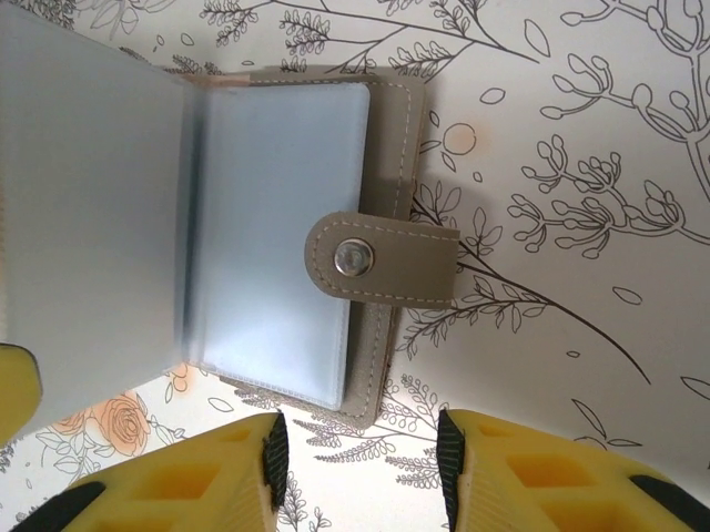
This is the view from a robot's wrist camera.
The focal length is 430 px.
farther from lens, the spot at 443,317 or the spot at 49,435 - The spot at 49,435
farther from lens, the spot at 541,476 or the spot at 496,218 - The spot at 496,218
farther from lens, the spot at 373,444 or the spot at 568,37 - The spot at 373,444
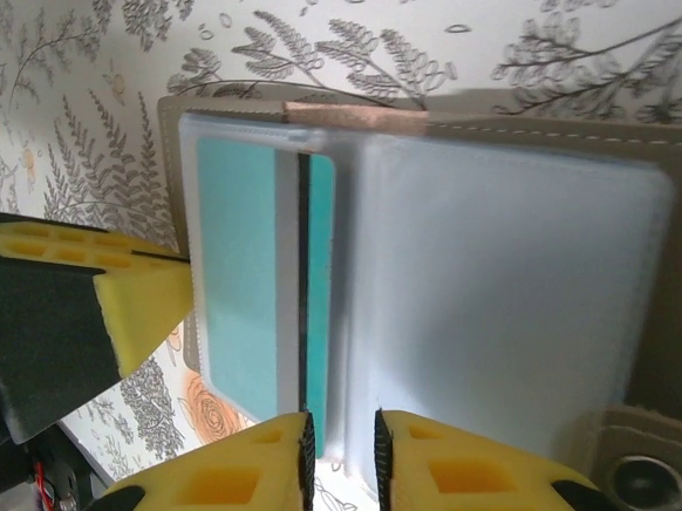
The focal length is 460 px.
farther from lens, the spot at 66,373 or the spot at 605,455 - The spot at 66,373
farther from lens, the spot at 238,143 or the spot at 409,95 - The spot at 238,143
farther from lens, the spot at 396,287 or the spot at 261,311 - The spot at 261,311
